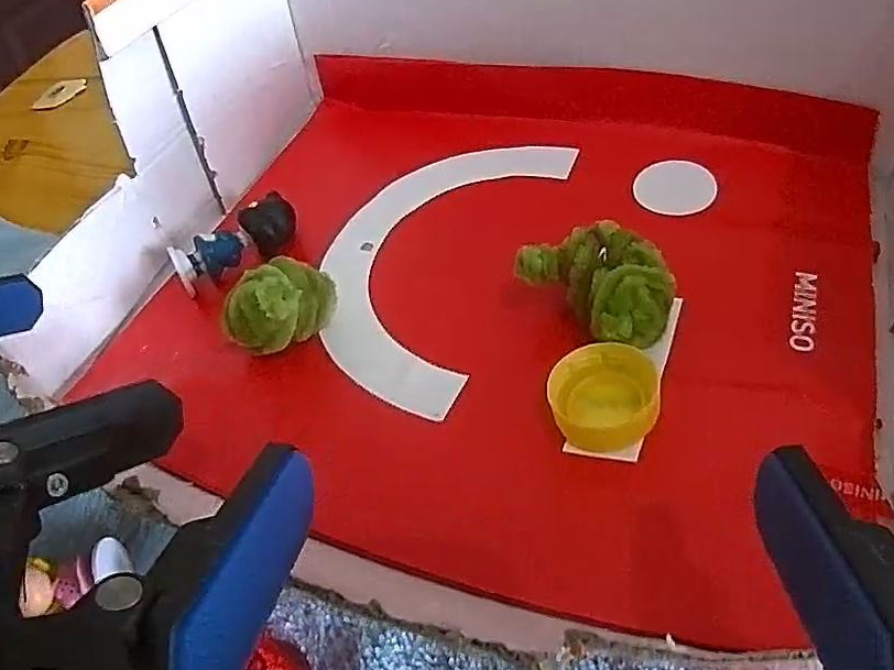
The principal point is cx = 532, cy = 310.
If the camera's axes are x right, y up, z backward, what are the coordinates of the boy figurine relative to the camera, in cm?
(-11.0, 1.1, -24.1)
